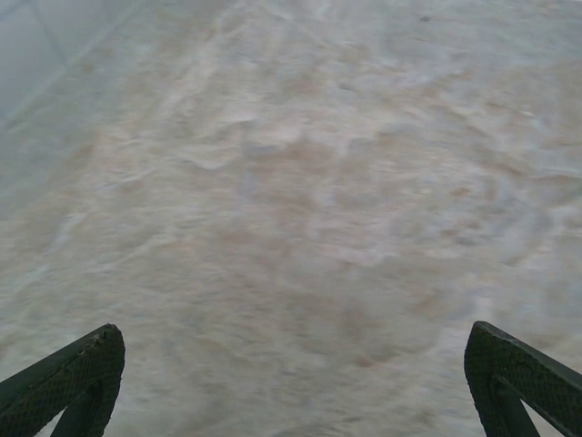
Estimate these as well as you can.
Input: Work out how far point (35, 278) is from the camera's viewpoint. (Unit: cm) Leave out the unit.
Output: 18.7
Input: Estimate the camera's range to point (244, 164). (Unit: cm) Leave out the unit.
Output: 23.4
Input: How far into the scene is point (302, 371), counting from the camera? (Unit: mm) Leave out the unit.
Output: 165
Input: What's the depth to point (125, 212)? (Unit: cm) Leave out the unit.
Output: 21.1
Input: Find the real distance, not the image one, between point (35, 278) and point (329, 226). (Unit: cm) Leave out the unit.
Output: 16.2
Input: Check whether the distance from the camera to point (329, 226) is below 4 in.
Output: no
